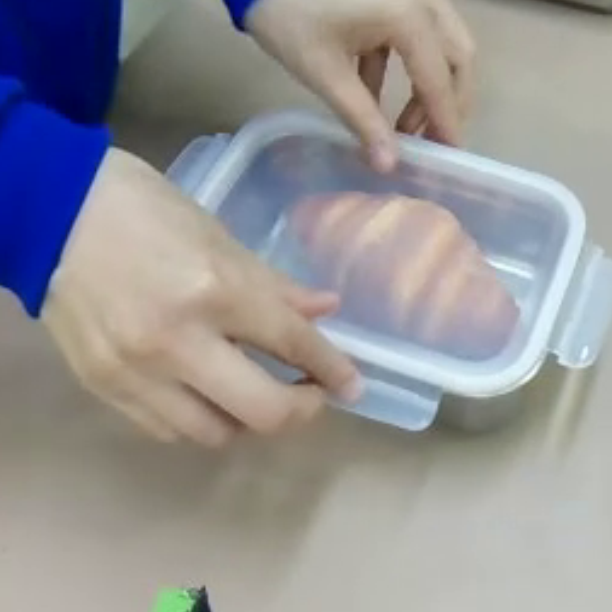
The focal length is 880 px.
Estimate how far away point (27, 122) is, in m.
0.328
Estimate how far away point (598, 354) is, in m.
0.420
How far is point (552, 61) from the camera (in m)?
0.588
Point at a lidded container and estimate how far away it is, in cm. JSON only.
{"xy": [487, 385], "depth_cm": 38.4}
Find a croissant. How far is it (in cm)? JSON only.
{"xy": [402, 260], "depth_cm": 43.4}
